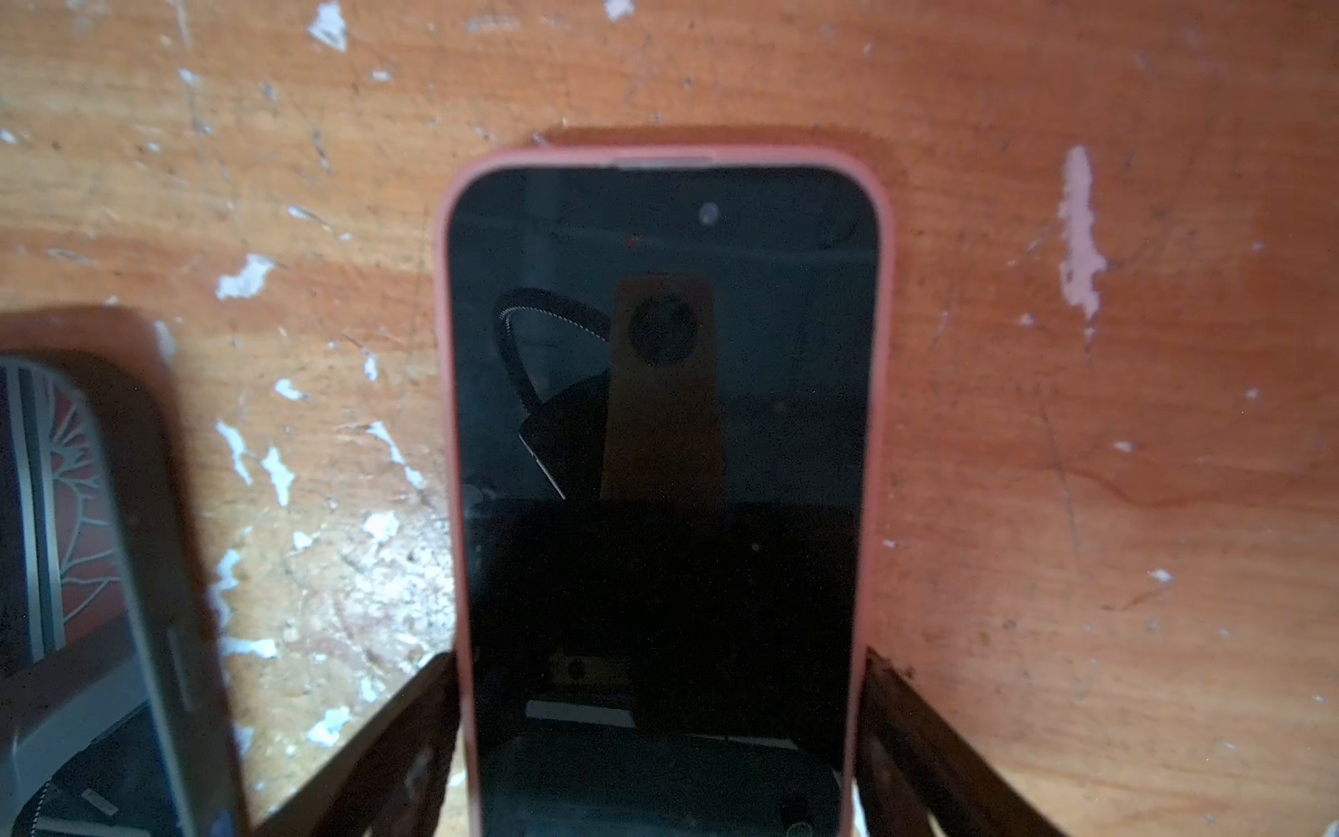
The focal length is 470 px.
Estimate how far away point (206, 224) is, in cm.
8.7
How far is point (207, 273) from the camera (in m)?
0.088
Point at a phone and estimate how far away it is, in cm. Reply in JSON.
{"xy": [667, 289], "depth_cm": 8.0}
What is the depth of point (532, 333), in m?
0.082
